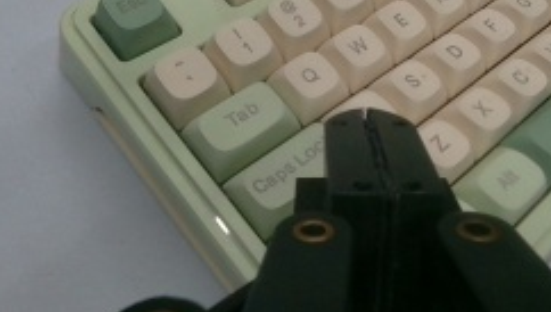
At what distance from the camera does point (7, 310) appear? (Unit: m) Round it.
Around 0.14 metres
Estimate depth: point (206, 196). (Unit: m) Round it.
Around 0.13 metres
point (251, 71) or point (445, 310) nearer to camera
Point (445, 310)
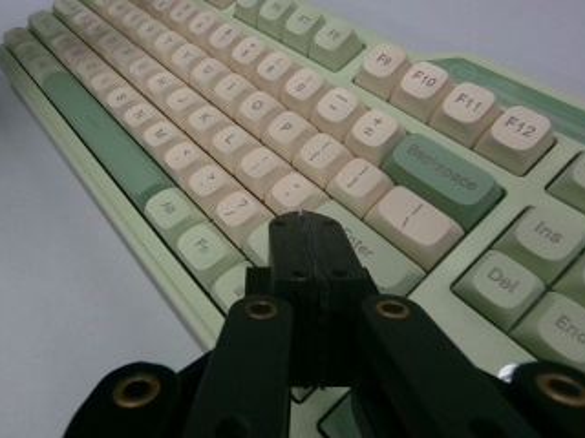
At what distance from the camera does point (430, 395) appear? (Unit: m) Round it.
Around 0.05 metres
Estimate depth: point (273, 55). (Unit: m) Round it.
Around 0.18 metres
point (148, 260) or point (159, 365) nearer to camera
Point (159, 365)
